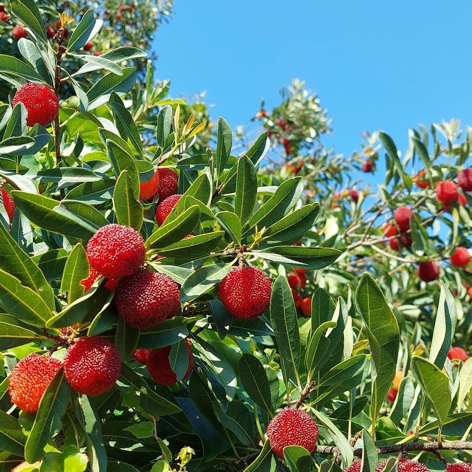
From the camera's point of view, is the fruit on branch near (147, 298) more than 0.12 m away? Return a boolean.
true
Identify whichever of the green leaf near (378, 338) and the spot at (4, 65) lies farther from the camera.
spot at (4, 65)
